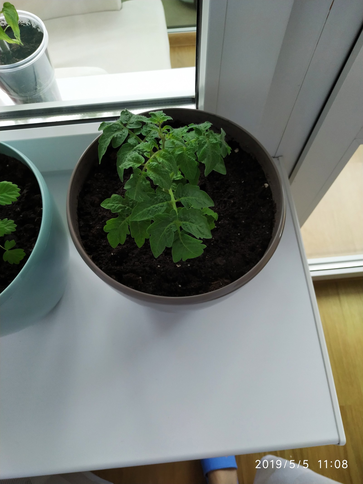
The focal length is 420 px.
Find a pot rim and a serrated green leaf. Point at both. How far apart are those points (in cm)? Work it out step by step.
Pot rim: pixel (194, 297), depth ≈ 41.1 cm
Serrated green leaf: pixel (162, 232), depth ≈ 38.8 cm
Gap in the image plane ≈ 7.0 cm
Depth gap = 41.1 − 38.8 = 2.3 cm
Distance = √(gap in the image plane² + depth gap²) = √(7.0² + 2.3²) = 7.4 cm
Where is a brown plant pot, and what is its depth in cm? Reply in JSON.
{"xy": [247, 146], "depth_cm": 49.8}
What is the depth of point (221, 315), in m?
0.537
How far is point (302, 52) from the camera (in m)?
0.471
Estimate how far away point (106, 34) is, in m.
0.530
